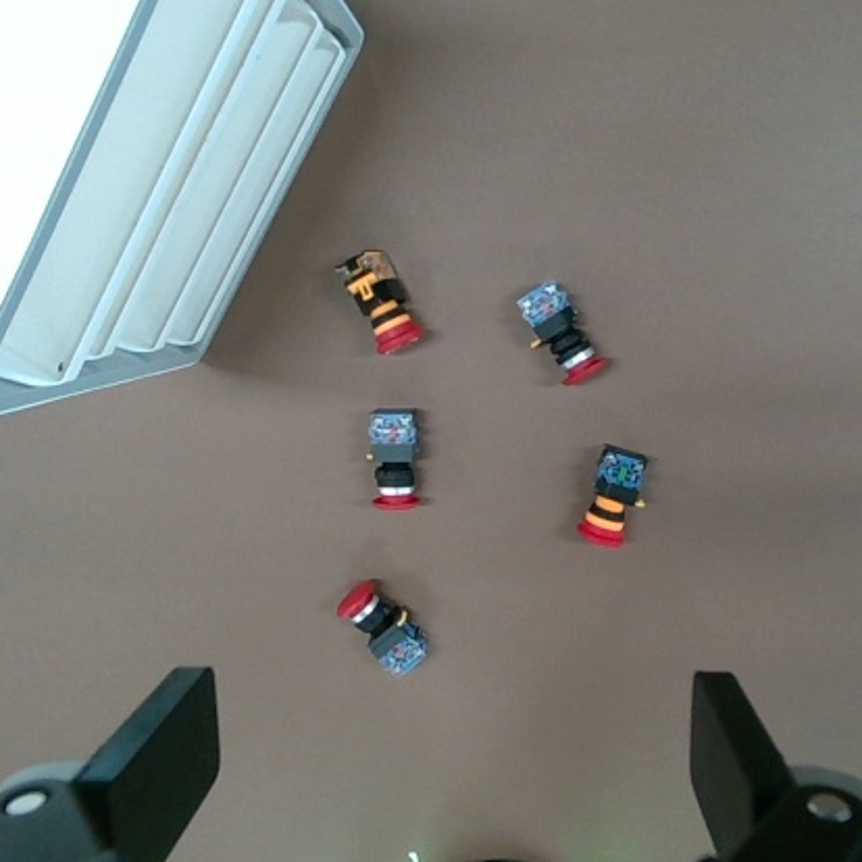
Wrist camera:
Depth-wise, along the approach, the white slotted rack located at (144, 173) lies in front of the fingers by 26.3 cm.
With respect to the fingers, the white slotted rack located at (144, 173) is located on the left.
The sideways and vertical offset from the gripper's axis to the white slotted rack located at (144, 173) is 17.5 cm left and 16.3 cm up.
